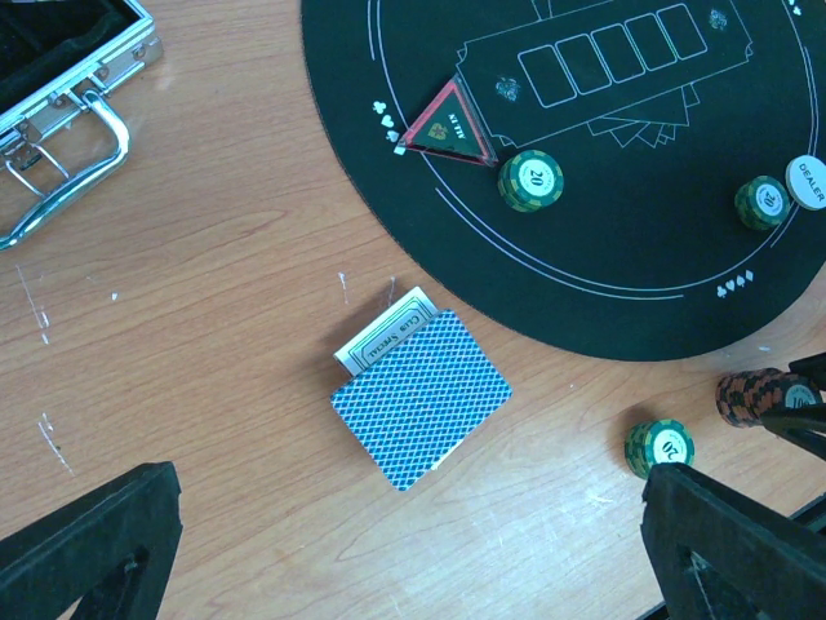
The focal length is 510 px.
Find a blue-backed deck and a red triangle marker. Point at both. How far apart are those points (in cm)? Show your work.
Blue-backed deck: at (423, 394), depth: about 28.0 cm
Red triangle marker: at (448, 127), depth: about 34.5 cm
Difference across the image: about 17.3 cm
Depth difference = 34.5 - 28.0 = 6.5 cm
Total distance = sqrt(difference across the image^2 + depth difference^2) = sqrt(17.3^2 + 6.5^2) = 18.5 cm
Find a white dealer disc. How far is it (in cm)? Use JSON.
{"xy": [807, 181], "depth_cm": 41.8}
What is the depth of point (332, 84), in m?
0.334
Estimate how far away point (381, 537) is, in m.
0.296
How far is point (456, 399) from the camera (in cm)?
28.2
